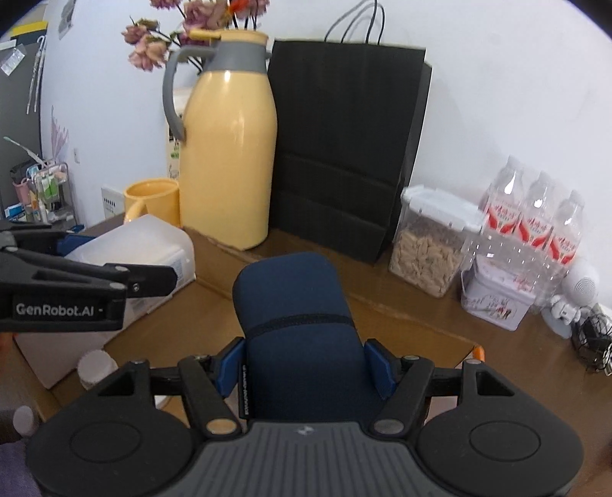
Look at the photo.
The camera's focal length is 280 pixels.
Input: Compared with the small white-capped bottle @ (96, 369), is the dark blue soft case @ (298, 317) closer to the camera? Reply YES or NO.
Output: YES
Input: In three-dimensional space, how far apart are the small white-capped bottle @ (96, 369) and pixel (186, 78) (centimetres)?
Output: Somewhere around 72.1 centimetres.
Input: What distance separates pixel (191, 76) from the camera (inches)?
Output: Roughly 21.9 inches from the viewpoint.
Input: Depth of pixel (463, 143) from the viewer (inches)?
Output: I'd say 14.9 inches.
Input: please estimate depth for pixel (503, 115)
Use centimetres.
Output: 31.9 centimetres from the camera.
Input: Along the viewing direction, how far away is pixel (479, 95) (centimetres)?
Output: It's roughly 32.5 centimetres from the lens.
